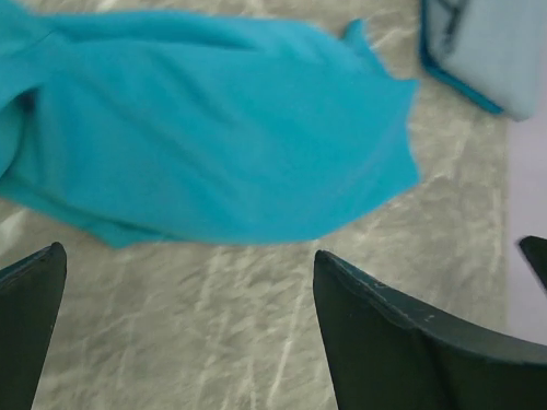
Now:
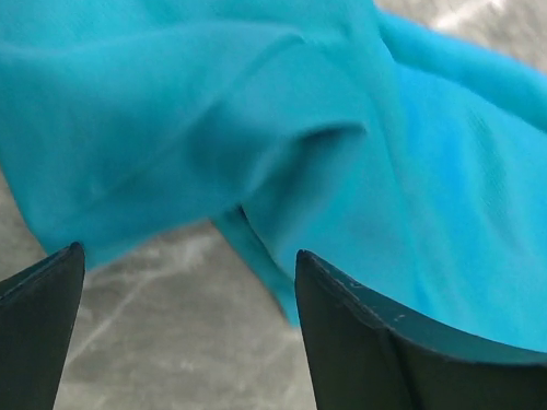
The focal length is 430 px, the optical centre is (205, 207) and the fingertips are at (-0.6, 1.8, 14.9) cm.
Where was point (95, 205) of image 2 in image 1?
out of view
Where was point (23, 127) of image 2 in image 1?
out of view
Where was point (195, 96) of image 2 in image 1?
out of view
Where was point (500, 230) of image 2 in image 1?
[212, 116]
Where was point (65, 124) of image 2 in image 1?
out of view
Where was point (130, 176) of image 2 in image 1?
out of view
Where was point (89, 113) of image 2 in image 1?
out of view
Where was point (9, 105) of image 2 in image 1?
out of view
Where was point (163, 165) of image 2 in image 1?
out of view
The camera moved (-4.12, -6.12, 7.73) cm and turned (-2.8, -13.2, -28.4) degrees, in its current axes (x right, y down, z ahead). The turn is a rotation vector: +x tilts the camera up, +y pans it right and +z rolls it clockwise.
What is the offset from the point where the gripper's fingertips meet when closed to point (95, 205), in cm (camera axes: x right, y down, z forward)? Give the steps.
Same point in image 1: out of view, so can't triangulate
Estimated depth ≈ 15.7 cm
Right of the camera = (x − centre x) × depth / focal length = (95 − 205) × 15.7 / 430 = -4.0 cm
Down from the camera = (y − centre y) × depth / focal length = (205 − 207) × 15.7 / 430 = -0.1 cm
Offset = (right, down, depth) − fingertips = (-4.0, -0.1, 15.7) − (-0.6, 1.8, 14.9) = (-3.4, -1.9, 0.8) cm
Would the fingertips close on that exact spot? no
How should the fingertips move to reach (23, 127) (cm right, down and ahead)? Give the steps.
Same point in image 1: out of view, so can't triangulate
Estimated depth ≈ 14.9 cm
Right of the camera = (x − centre x) × depth / focal length = (23 − 205) × 14.9 / 430 = -6.3 cm
Down from the camera = (y − centre y) × depth / focal length = (127 − 207) × 14.9 / 430 = -2.8 cm
Offset = (right, down, depth) − fingertips = (-6.3, -2.8, 14.9) − (-0.6, 1.8, 14.9) = (-5.7, -4.6, 0.0) cm
Would the fingertips close on that exact spot? no
